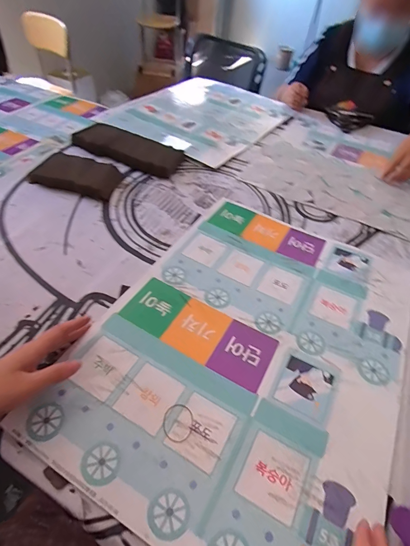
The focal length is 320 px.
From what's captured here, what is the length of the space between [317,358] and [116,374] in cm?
26.1

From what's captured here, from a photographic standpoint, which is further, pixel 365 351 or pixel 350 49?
pixel 350 49

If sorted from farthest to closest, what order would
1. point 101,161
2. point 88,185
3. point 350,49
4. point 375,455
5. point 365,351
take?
1. point 350,49
2. point 101,161
3. point 88,185
4. point 365,351
5. point 375,455

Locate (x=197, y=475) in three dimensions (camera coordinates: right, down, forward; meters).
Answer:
(-0.007, 0.210, 0.329)

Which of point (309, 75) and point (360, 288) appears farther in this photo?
point (309, 75)

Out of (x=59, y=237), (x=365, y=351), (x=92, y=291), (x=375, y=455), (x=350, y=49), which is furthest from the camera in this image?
(x=350, y=49)

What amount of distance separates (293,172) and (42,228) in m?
0.559

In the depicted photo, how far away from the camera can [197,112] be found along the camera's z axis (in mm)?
947

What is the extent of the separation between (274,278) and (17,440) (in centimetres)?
40.0

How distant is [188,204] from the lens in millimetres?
650

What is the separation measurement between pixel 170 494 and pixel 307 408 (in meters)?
0.179

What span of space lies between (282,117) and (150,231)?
655 mm

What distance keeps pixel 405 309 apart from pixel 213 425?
1.141 ft

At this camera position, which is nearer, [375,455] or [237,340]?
[375,455]

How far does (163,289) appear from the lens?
0.489 m

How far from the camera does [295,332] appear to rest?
17.88 inches

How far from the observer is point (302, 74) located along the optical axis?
1.158 metres

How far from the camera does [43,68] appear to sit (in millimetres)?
1729

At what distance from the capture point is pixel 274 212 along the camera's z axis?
2.151 ft

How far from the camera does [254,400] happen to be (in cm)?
38.7

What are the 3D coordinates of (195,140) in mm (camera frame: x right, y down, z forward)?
(-25, -340, 816)

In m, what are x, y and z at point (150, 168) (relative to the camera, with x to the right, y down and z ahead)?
(-0.122, -0.232, 0.705)

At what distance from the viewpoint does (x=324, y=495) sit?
0.320 m
